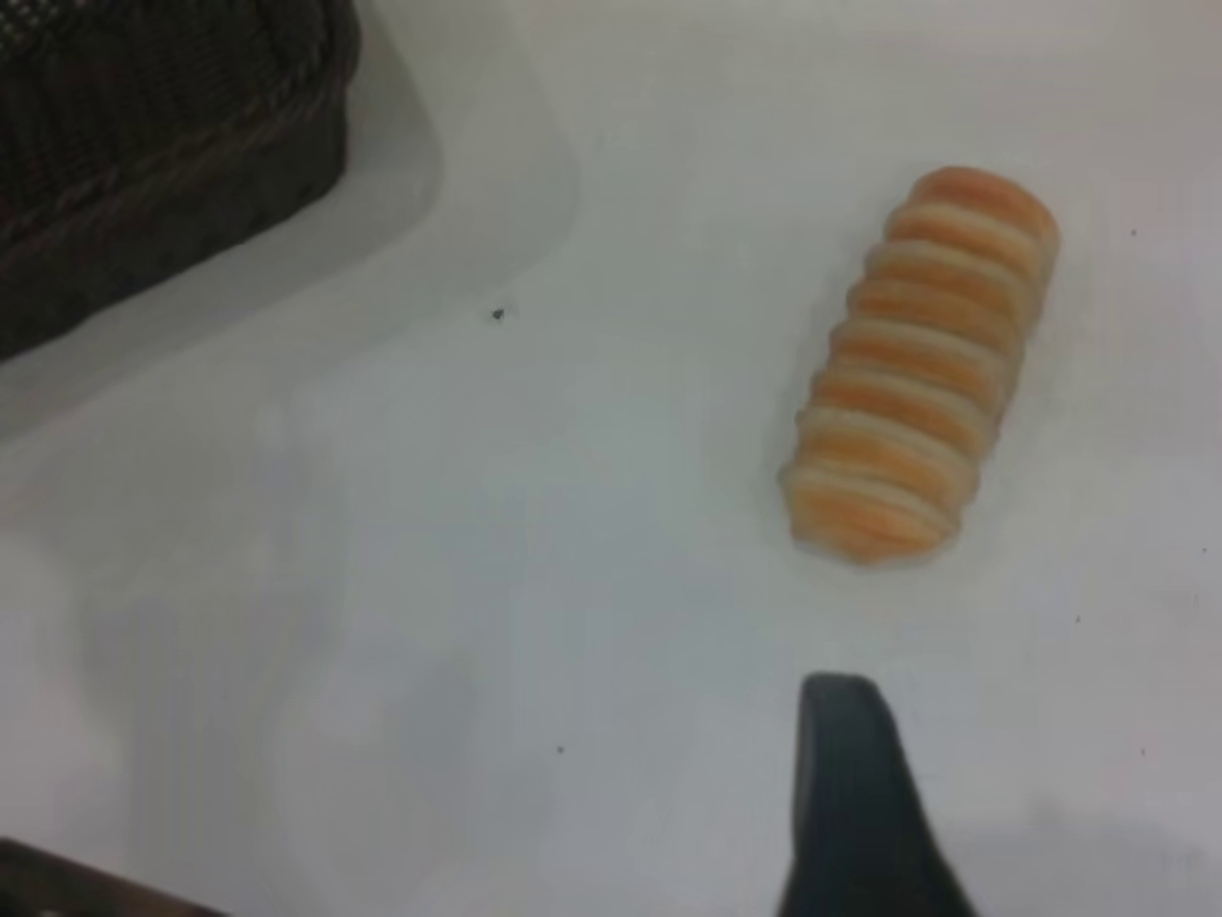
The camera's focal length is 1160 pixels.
camera-to-bread distance: 37.8 centimetres
grip width for the bread: 6.2 centimetres
max dimension of the bread: 14.1 centimetres
